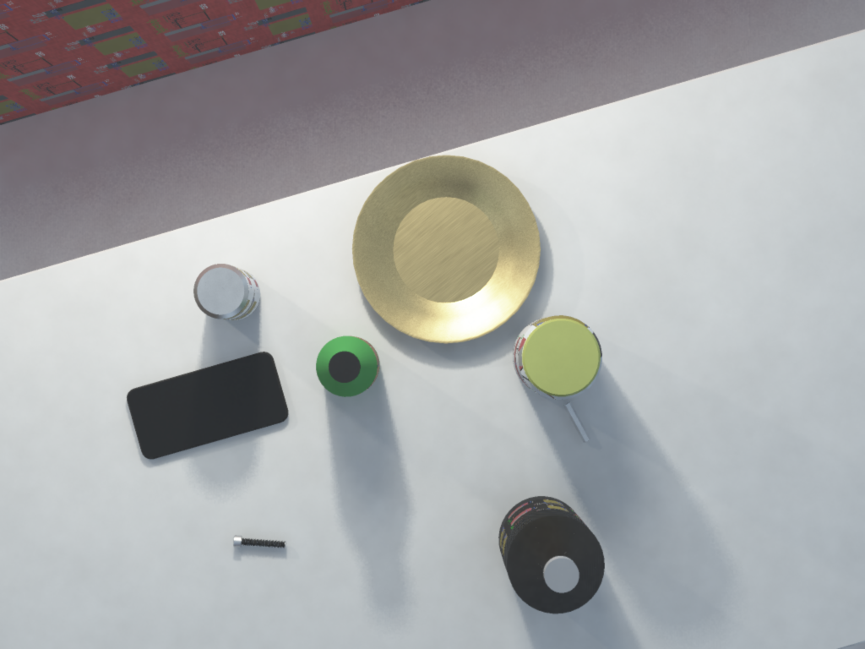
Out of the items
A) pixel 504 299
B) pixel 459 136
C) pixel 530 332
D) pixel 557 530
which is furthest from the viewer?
pixel 459 136

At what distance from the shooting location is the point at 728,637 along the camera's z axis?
200.7 cm

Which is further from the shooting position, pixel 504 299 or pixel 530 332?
pixel 504 299

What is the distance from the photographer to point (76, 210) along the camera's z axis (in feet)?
9.26

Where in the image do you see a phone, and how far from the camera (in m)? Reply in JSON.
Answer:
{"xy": [207, 405], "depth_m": 2.000}

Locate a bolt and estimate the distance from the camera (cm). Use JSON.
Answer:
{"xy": [257, 542], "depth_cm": 199.8}

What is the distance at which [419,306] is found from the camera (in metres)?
2.00

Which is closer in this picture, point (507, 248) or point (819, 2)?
point (507, 248)

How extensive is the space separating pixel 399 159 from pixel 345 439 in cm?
89.0

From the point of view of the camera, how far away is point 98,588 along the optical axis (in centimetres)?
200.7

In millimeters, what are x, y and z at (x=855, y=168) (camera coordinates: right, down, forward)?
(432, -159, 2011)

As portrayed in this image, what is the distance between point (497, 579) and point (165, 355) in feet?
1.34

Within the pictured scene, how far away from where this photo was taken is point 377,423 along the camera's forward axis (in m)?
2.01

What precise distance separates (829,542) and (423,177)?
55.5 centimetres

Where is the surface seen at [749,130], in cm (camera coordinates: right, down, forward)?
(32.4, -19.8, 201.1)

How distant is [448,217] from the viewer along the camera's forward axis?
6.582ft

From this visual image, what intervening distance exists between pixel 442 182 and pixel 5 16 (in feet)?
1.75

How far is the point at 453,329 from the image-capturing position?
6.534ft

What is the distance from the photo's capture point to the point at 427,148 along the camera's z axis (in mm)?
2824
